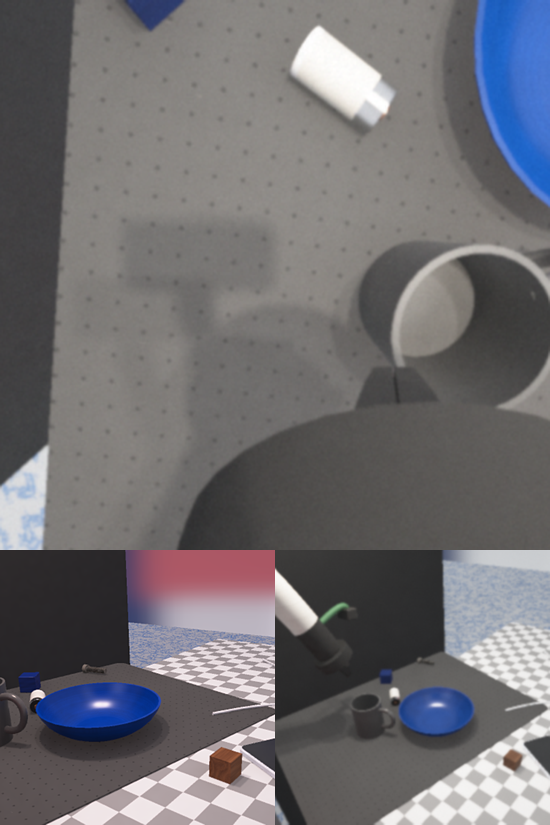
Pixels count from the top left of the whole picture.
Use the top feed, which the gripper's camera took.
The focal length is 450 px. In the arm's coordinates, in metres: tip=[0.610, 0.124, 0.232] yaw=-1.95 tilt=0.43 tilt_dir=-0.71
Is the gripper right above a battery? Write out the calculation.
Battery: at (342, 80)
Where the gripper would land: (336, 302)
Error right in the picture ≈ 0.003 m
Error up in the picture ≈ 0.114 m
Picture right, in the arm's axes = (cos(yaw), sin(yaw)) = (cos(-1.95), sin(-1.95)) = (-0.370, -0.929)
Picture up, in the arm's axes = (-sin(yaw), cos(yaw)) = (0.929, -0.370)
Move = error right × picture right + error up × picture up = 0.003 × (-0.370, -0.929) + 0.114 × (0.929, -0.370) = (0.105, -0.045) m
Goal = tip + move = (0.610, 0.124) + (0.105, -0.045) = (0.715, 0.079) m
Length of the move = √(0.105² + (-0.045)²) = 0.114 m
Lined up (within 0.02 m)? 0.114 ≥ 0.02, so no
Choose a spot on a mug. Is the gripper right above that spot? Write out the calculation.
Mug: at (469, 315)
Where the gripper would land: (336, 302)
Error right in the picture ≈ 0.078 m
Error up in the picture ≈ -0.010 m
Picture right, in the arm's axes = (cos(yaw), sin(yaw)) = (cos(-1.95), sin(-1.95)) = (-0.370, -0.929)
Picture up, in the arm's axes = (-sin(yaw), cos(yaw)) = (0.929, -0.370)
Move = error right × picture right + error up × picture up = 0.078 × (-0.370, -0.929) + (-0.010) × (0.929, -0.370) = (-0.038, -0.069) m
Goal = tip + move = (0.610, 0.124) + (-0.038, -0.069) = (0.572, 0.055) m
Length of the move = √((-0.038)² + (-0.069)²) = 0.079 m
Lined up (within 0.02 m)? 0.079 ≥ 0.02, so no
